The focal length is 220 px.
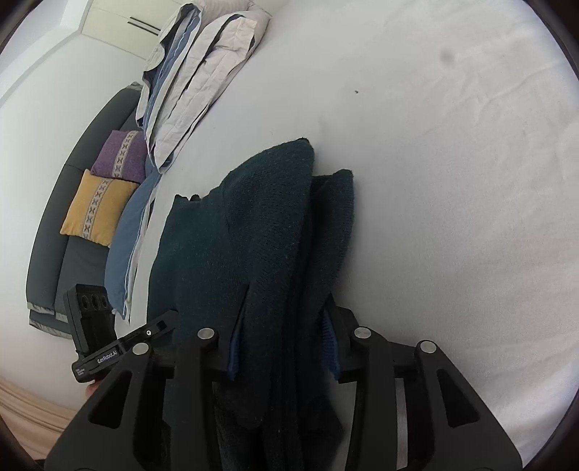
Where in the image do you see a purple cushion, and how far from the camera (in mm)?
[121,158], 1220 mm

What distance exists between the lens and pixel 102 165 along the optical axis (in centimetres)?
117.8

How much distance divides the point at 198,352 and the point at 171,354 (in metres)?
0.01

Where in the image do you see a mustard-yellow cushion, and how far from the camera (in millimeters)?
(95, 208), 1069 millimeters

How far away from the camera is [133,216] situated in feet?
3.31

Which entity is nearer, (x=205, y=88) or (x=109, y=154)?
(x=205, y=88)

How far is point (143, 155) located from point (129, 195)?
0.31 meters

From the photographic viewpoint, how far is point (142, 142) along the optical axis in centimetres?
128.1

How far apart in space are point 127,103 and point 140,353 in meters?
2.48

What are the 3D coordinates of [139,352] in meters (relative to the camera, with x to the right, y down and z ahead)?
(-0.058, 0.045, 0.066)

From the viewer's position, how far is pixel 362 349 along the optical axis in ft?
0.24

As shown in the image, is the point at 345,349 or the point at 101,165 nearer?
the point at 345,349

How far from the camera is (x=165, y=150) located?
0.86 m

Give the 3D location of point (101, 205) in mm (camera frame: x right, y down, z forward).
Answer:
(-1204, -206, 1095)

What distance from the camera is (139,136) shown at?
1.28 meters

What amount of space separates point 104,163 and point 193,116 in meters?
1.13

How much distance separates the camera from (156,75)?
0.72 m

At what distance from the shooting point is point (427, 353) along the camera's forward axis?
2.44 inches

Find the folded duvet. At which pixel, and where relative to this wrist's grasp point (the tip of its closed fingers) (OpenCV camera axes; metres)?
[202,69], offset (-0.276, -0.592, 0.422)

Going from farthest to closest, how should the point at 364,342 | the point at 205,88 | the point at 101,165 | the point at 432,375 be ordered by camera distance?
the point at 101,165 → the point at 205,88 → the point at 364,342 → the point at 432,375
